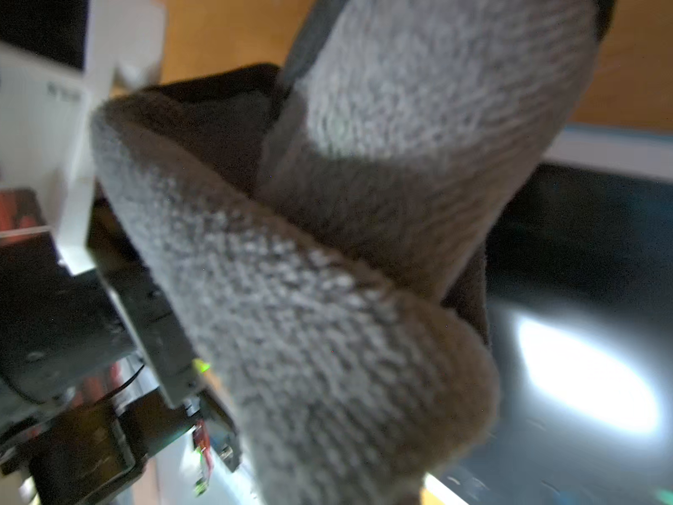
I wonder if point x=51, y=241 is further away from the camera than point x=119, y=359.
No.
What distance separates point x=632, y=296 from the camera?
3.7 inches.
For this image, determine the depth of point x=610, y=309.
3.8 inches.
By what amount is point x=95, y=456 deeper than point x=96, y=76?
8.0 inches.
How far into the scene is point x=568, y=373, counting from the camera?
4.3 inches.
